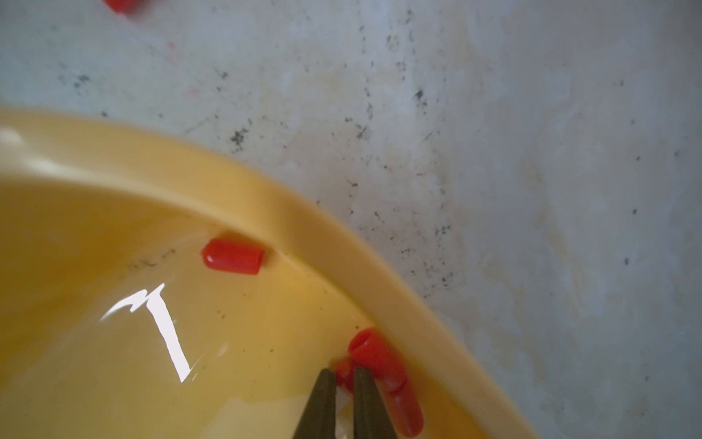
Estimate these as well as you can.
So how far away from us is point (437, 126) in this picture? Reply in plain English.
Point (437, 126) is at a depth of 9.4 cm.

What is the depth value of point (309, 186)? Reply in plain English.
Relative to the camera, point (309, 186) sits at a depth of 8.8 cm.

camera to point (397, 264) distance pls
Reply in plain English.
The camera is separated from point (397, 264) by 9.8 cm.

Give the range difference of point (514, 173) relative to point (375, 404). Reply in plain English.
Relative to the camera, point (514, 173) is deeper than point (375, 404) by 2.9 cm.

What distance separates point (550, 101) from the camera? Reply in plain English.
The range from the camera to point (550, 101) is 10.2 cm.

Estimate the camera's range to point (87, 100). Reply in plain English.
The camera is separated from point (87, 100) by 7.4 cm.

I need the actual distance from point (514, 173) to point (309, 186), not the on-screen one. Reply in plain English.
As the crow flies, point (514, 173) to point (309, 186) is 8.5 cm.

